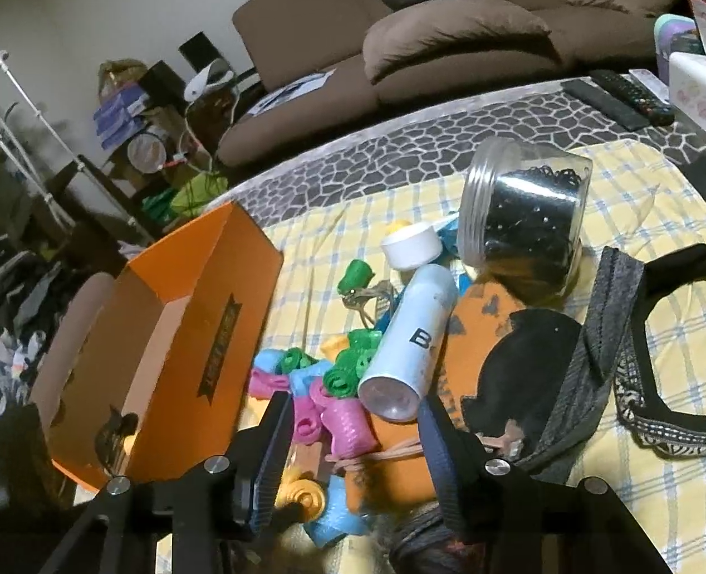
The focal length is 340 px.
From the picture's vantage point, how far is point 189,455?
0.203m

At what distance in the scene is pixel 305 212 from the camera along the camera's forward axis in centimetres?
43.8

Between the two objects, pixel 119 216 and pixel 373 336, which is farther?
pixel 119 216

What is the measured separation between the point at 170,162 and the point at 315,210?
1196 millimetres

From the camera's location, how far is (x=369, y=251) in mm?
329

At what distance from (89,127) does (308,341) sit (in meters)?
2.018

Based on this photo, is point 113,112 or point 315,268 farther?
point 113,112

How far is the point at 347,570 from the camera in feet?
0.502

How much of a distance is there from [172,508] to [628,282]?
0.183 metres

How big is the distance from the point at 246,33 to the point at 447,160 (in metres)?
1.507

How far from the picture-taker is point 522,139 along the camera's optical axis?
0.345 meters

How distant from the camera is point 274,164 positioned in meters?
1.106

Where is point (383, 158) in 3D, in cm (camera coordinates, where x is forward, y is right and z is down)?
(44.5, 4.1, -17.6)

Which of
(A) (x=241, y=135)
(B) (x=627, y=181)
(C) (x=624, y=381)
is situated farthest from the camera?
(A) (x=241, y=135)

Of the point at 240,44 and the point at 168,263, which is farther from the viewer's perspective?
the point at 240,44

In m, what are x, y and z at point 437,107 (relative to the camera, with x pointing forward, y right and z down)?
(0.489, 0.135, -0.292)

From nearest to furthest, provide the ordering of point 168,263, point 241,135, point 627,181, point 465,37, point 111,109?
1. point 627,181
2. point 168,263
3. point 465,37
4. point 241,135
5. point 111,109

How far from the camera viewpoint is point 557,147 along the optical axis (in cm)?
30.8

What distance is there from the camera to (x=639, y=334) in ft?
0.443

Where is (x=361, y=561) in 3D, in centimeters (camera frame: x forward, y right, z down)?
(15.4, 0.5, 16.0)

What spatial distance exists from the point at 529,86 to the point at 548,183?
0.439 meters

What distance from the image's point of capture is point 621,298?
4.45 inches

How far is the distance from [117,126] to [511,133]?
6.121 ft
